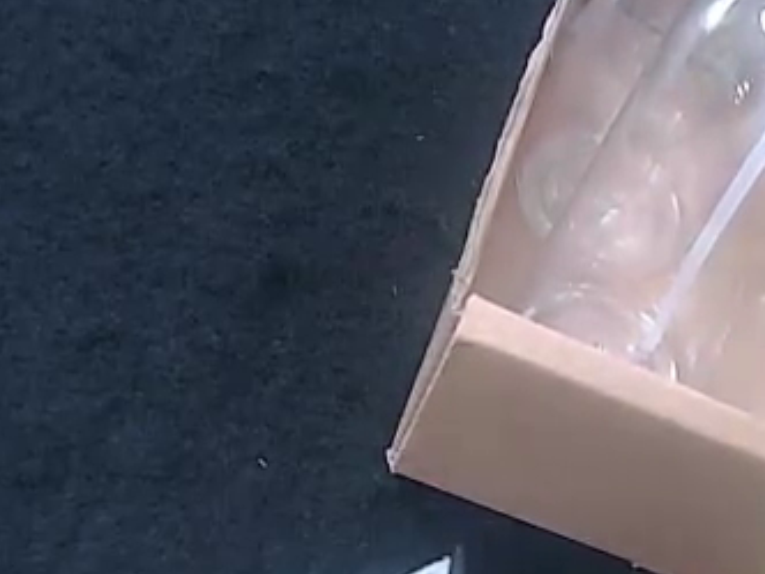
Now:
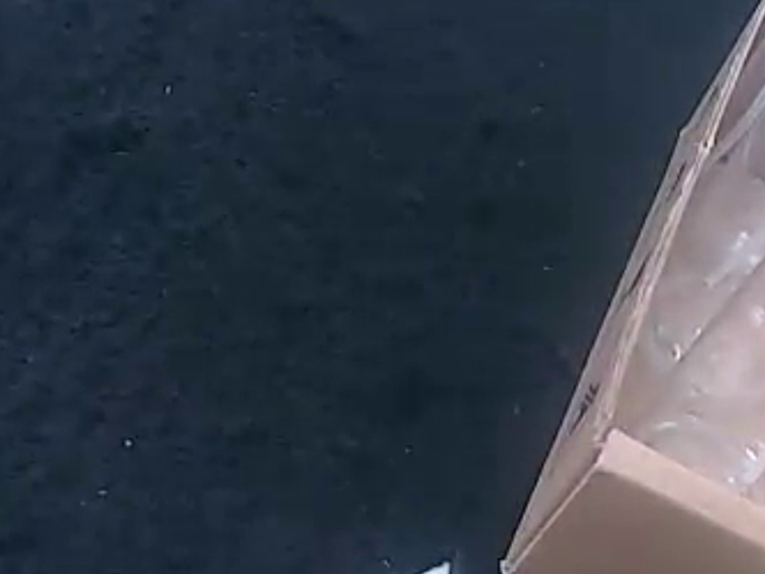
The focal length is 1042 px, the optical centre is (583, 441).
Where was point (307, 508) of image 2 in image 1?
[170, 411]
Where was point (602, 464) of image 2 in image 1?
[468, 336]
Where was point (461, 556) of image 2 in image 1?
[345, 449]
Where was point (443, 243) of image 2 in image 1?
[302, 116]
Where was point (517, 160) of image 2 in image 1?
[380, 20]
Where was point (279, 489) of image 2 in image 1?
[137, 393]
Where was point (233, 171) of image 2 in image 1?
[58, 50]
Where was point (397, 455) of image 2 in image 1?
[266, 348]
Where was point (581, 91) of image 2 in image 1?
out of view
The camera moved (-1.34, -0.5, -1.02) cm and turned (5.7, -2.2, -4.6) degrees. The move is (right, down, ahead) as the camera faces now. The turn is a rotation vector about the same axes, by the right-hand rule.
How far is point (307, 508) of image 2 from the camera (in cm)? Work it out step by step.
Match in image 1: (170, 411)
Lens distortion: small
Without the rotation = (170, 411) rotated by (-5.7, 2.2, 4.6) degrees = (215, 483)
Parallax in x = 215 - 307 = -92 px
Pixels from centre = 215 - 583 = -368 px
Depth = (focal length * move right - pixels from centre * move ahead) / parallax = (1042 * (-1.34) - (-368) * (-1.02)) / (-92) = (-1396.28 - 375.36) / (-92) = -1771.64 / (-92) = 19.3 cm
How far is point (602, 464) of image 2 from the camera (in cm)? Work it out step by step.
Match in image 1: (468, 336)
Lens distortion: small
Without the rotation = (468, 336) rotated by (-5.7, 2.2, 4.6) degrees = (513, 433)
Parallax in x = 513 - 602 = -89 px
Pixels from centre = 513 - 583 = -70 px
Depth = (focal length * move right - pixels from centre * move ahead) / parallax = (1042 * (-1.34) - (-70) * (-1.02)) / (-89) = (-1396.28 - 71.4) / (-89) = -1467.68 / (-89) = 16.5 cm
